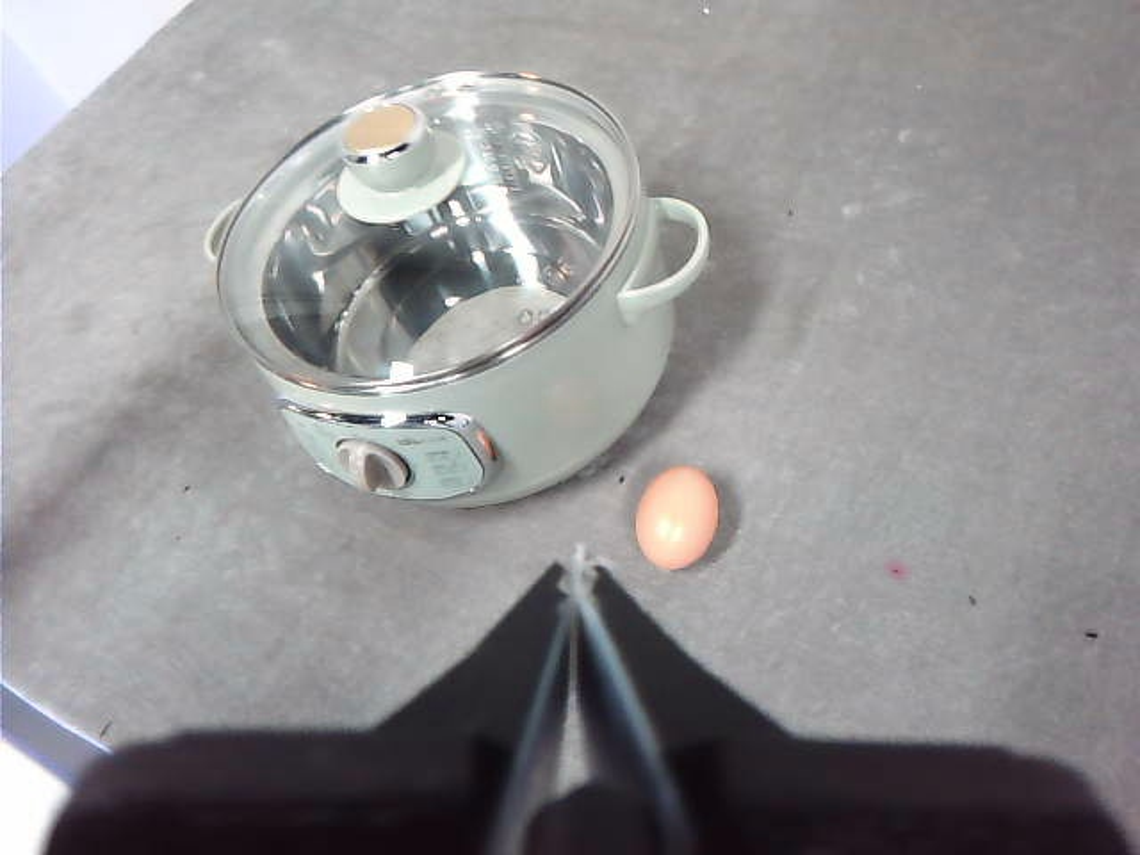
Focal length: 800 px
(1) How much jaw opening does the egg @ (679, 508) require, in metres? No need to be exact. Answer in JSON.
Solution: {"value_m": 0.04}
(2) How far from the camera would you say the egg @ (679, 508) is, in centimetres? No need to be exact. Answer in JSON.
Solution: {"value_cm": 42}
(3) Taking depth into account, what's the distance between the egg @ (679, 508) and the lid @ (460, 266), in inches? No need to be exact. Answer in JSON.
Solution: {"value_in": 9}
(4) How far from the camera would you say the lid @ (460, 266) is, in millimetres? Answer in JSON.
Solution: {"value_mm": 535}
